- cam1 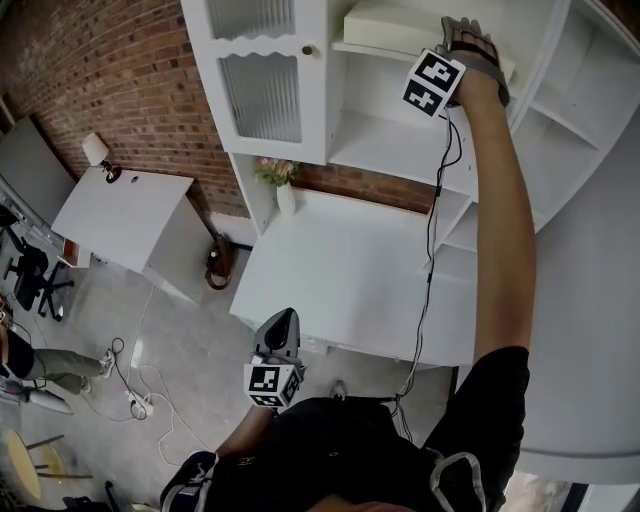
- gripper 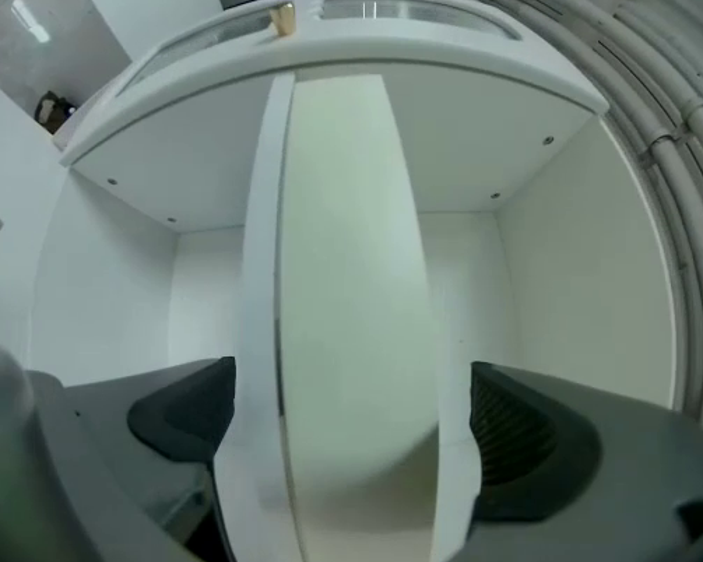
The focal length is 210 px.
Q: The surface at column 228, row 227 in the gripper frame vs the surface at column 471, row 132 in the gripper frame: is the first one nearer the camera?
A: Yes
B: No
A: B: No
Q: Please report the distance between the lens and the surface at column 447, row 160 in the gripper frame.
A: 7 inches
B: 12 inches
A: A: 7 inches
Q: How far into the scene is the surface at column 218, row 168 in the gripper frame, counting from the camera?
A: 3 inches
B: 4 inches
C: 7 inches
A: C: 7 inches
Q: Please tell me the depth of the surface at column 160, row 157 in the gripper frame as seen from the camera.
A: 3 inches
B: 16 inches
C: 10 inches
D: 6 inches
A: D: 6 inches
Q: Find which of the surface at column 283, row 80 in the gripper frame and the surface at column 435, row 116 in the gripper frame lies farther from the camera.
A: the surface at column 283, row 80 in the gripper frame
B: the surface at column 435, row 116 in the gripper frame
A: B: the surface at column 435, row 116 in the gripper frame
